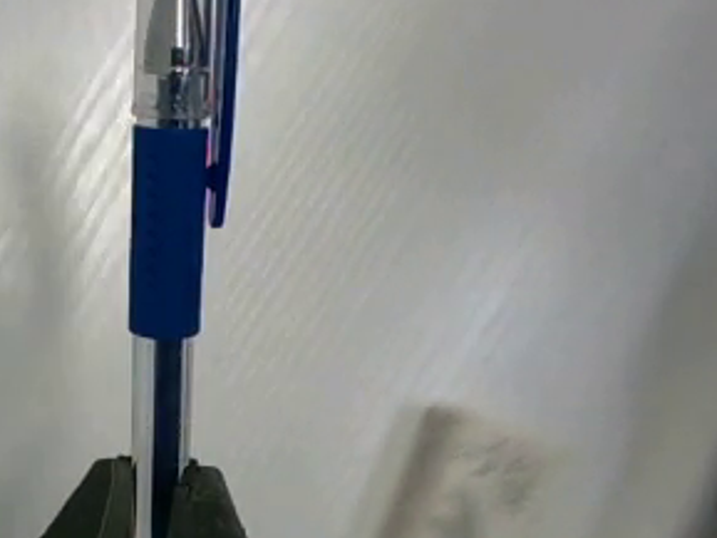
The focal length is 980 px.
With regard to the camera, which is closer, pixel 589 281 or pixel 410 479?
pixel 410 479

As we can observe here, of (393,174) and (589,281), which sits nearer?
(393,174)

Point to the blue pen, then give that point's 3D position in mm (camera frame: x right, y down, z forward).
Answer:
(172, 229), at (-24, -5, 123)

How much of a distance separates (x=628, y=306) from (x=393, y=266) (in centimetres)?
6.8

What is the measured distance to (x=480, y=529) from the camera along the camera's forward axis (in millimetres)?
233

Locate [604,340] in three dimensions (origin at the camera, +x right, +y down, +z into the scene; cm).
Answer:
(6.3, 1.9, 26.7)

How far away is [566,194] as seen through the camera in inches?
10.40

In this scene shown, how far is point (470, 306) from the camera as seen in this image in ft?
0.826

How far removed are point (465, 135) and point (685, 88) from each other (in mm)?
67

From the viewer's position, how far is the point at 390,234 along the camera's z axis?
244mm

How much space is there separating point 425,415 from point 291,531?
0.145 feet

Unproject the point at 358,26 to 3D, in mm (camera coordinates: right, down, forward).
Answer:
(-1, -58, 243)

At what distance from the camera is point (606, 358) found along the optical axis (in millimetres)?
267

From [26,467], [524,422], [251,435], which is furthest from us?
[524,422]

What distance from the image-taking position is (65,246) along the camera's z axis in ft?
0.696

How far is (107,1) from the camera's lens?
0.219 meters

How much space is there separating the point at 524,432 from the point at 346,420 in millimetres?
42

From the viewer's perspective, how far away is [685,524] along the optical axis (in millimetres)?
275
